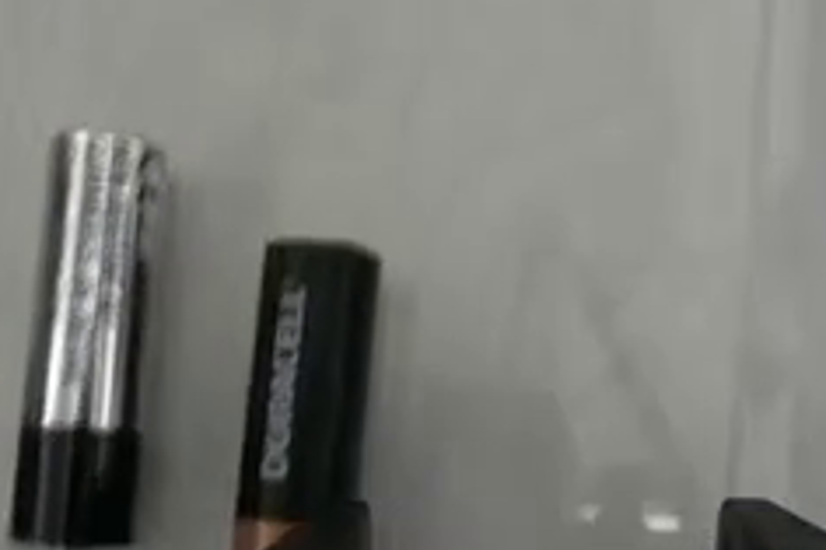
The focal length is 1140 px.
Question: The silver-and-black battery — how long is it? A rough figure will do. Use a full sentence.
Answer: The object referred to as the silver-and-black battery is roughly 0.05 metres long.

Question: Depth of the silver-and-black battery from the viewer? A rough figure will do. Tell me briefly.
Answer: The scene depth at the silver-and-black battery is 0.13 metres.

